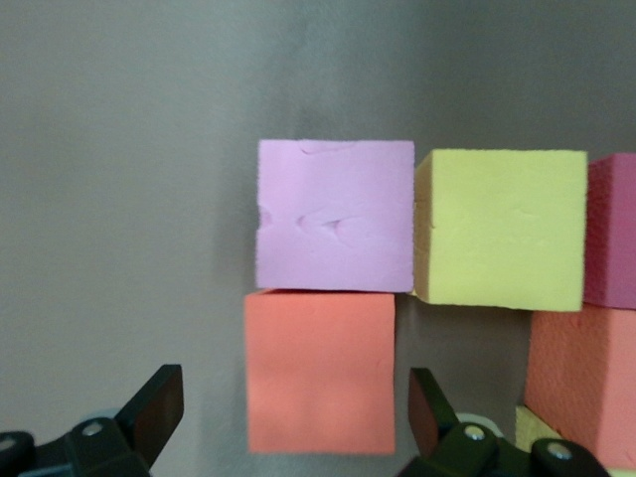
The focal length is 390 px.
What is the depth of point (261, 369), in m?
0.151
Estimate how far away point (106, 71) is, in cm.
21.9
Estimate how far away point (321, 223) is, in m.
0.152
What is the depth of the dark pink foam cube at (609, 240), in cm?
15.0
